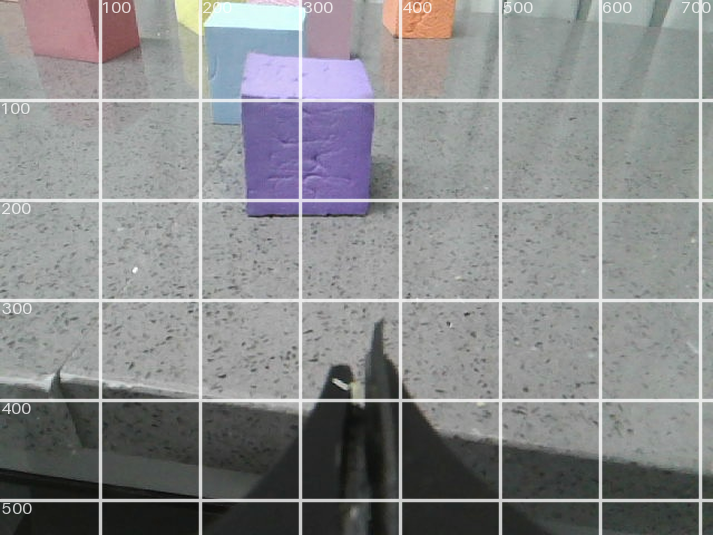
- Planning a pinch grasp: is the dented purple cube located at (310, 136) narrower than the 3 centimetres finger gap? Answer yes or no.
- No
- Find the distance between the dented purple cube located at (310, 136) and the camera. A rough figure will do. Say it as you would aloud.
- Twenty-four centimetres
